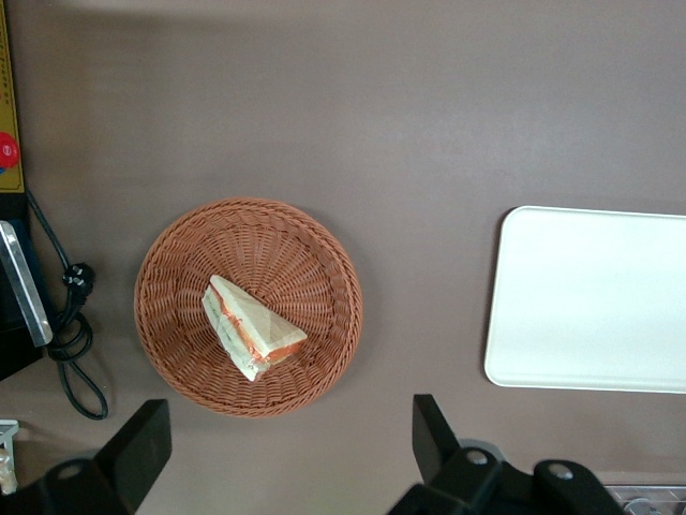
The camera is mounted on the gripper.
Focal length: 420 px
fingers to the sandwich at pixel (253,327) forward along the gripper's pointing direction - 31.4 centimeters
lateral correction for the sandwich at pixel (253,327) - left
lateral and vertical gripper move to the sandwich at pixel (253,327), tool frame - 9.4 centimeters to the left; 7.6 centimeters down
